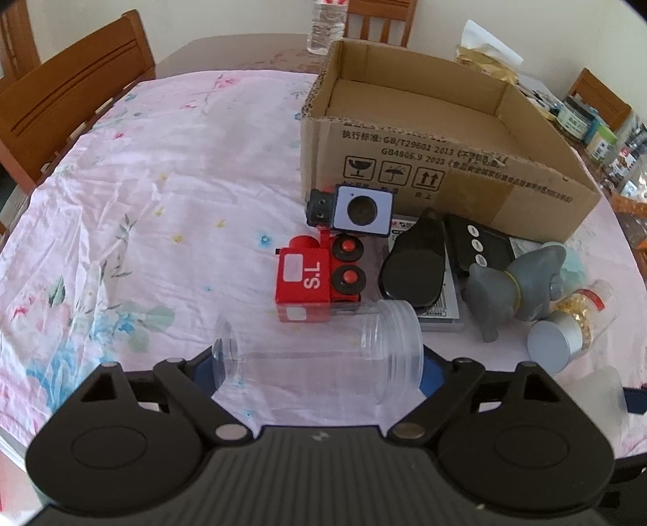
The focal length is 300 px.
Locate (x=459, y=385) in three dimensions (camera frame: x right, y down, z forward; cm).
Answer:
(4.1, 3.3, 7.7)

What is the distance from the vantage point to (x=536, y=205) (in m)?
0.189

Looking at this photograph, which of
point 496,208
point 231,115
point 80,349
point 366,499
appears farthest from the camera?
point 231,115

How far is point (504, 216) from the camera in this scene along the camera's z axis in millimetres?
206

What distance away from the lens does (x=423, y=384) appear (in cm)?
12.1

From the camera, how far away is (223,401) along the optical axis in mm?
149

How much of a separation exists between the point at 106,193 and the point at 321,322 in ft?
0.781

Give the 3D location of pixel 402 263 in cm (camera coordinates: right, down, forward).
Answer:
(5.0, -0.5, 17.9)

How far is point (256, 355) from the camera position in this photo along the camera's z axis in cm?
12.6

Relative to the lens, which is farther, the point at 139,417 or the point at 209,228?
the point at 209,228

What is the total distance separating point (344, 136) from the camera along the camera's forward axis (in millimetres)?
171

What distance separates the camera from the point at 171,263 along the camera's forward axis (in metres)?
0.191

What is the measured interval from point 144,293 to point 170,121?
0.225 m

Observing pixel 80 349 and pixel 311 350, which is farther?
pixel 80 349

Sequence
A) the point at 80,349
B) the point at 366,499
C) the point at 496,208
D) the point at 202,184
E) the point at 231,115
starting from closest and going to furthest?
1. the point at 366,499
2. the point at 80,349
3. the point at 496,208
4. the point at 202,184
5. the point at 231,115

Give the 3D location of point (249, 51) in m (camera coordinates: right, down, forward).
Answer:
(-0.132, -0.410, 0.440)

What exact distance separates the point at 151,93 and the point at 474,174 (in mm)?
430

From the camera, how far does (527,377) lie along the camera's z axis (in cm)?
7.6

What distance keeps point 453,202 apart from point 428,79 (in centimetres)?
24.2

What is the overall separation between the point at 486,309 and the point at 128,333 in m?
0.223

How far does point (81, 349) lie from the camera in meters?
0.150

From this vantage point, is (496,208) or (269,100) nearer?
(496,208)

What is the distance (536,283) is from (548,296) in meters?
0.013
